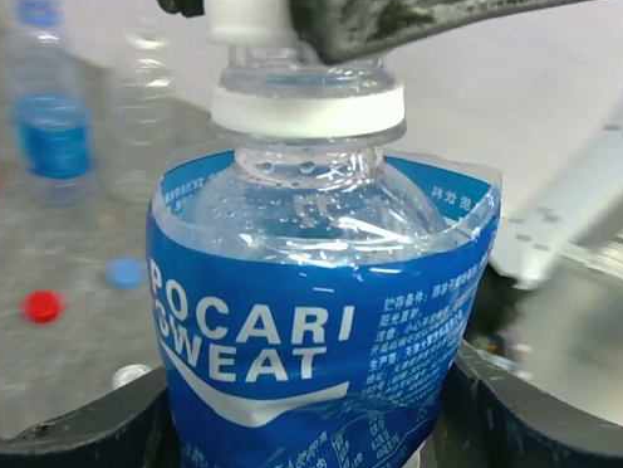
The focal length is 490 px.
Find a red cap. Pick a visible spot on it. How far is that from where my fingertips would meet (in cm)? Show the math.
Where the fingertips would meet: at (328, 332), depth ~ 14.9 cm
Red cap: at (43, 306), depth ~ 45.8 cm
Ahead = object depth - fingertip depth = 45.8 - 14.9 = 30.9 cm
Right of the fingertips ~ -27.1 cm
Down from the fingertips ~ 1.5 cm
Straight-line distance = sqrt(ahead**2 + right**2 + down**2) = sqrt(30.9**2 + (-27.1)**2 + 1.5**2) = 41.1 cm
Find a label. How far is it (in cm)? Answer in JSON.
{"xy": [308, 369], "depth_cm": 8.0}
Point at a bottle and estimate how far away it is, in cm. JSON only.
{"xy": [48, 108], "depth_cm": 45.8}
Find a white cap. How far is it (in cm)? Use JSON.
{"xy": [246, 5], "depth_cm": 6.5}
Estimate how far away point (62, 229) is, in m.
0.53
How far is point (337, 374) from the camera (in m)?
0.08
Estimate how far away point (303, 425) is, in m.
0.09
